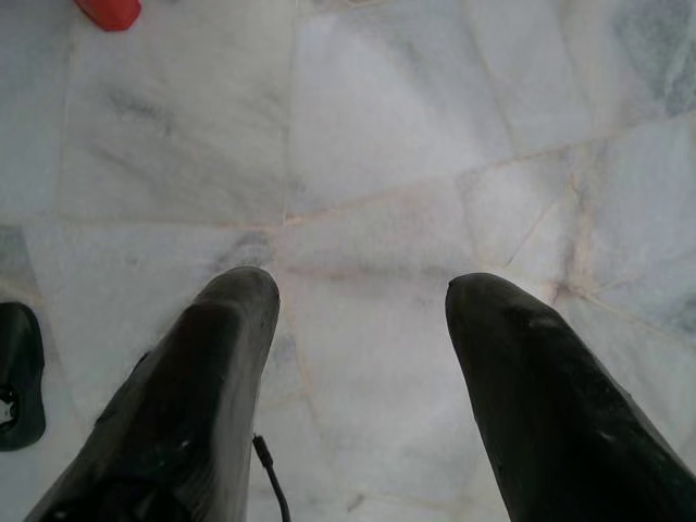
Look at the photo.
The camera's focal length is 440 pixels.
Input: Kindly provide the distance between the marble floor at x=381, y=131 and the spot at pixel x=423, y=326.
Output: about 31.1 cm
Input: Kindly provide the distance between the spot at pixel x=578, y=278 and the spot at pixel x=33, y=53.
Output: about 89.3 cm
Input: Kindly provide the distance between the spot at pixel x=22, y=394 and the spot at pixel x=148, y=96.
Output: about 44.4 cm
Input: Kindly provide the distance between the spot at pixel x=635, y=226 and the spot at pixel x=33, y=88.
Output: about 95.4 cm
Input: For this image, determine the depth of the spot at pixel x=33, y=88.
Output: about 62.0 cm
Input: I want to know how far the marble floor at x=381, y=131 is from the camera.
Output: about 67.5 cm
